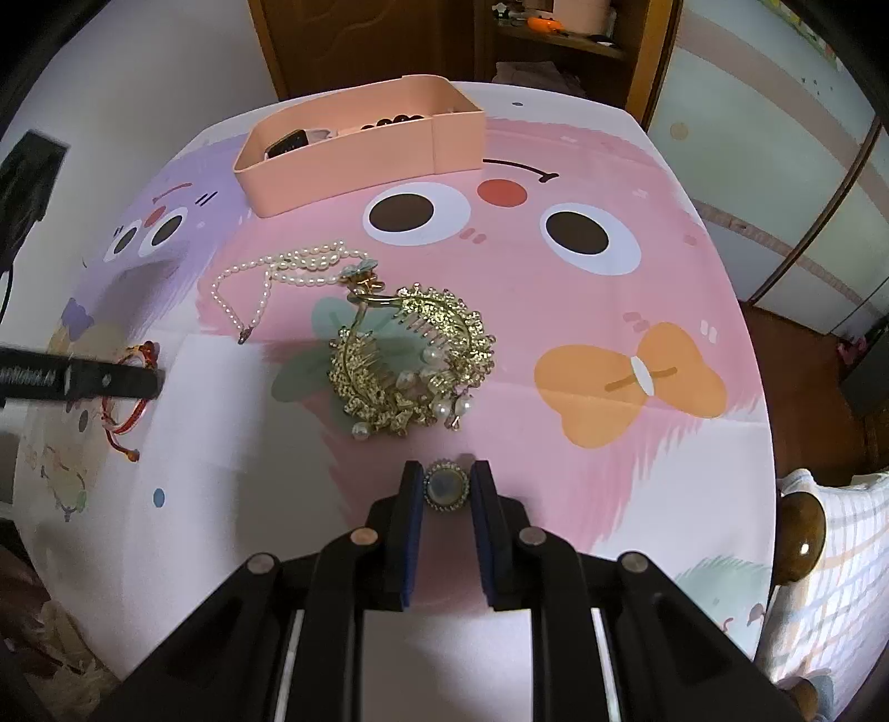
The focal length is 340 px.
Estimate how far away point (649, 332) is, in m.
0.155
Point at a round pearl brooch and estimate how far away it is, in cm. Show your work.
Position in the image: (446, 489)
Edges: (446, 459), (446, 511)
Size in the image = 511 - 459 = 52 px
Physical size ≈ 2.0 cm
Distance from the camera = focal length × physical size / size in the image = 340 × 2.0 / 52 = 13.1 cm
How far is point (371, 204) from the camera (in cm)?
20.1
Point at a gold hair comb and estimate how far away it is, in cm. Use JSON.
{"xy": [470, 347], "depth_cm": 14.8}
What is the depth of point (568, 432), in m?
0.136
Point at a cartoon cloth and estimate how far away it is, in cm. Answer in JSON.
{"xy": [584, 311], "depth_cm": 16.1}
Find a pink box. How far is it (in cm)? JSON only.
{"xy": [356, 145], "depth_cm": 17.5}
